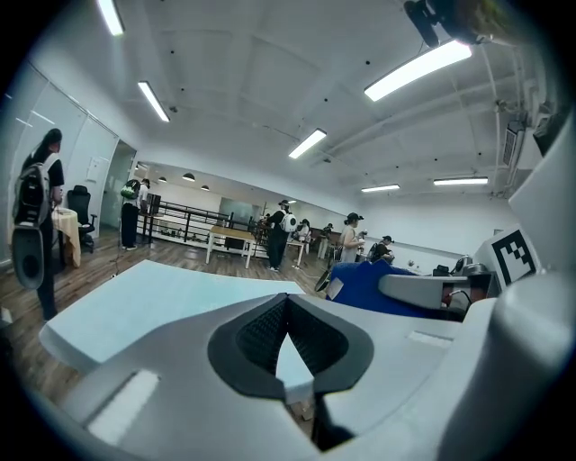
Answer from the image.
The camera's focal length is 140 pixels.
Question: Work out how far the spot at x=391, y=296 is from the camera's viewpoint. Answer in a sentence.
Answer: The camera is separated from the spot at x=391, y=296 by 12.4 cm.

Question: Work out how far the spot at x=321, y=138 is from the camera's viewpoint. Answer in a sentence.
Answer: The camera is separated from the spot at x=321, y=138 by 199.9 cm.

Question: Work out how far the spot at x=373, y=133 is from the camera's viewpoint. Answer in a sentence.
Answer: The camera is separated from the spot at x=373, y=133 by 220.3 cm.

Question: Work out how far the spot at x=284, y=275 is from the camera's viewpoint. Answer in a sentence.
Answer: The camera is separated from the spot at x=284, y=275 by 316.4 cm.

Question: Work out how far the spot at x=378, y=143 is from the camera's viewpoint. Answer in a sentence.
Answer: The camera is separated from the spot at x=378, y=143 by 243.1 cm.

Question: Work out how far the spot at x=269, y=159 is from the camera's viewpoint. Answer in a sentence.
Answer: The camera is separated from the spot at x=269, y=159 by 394.7 cm.

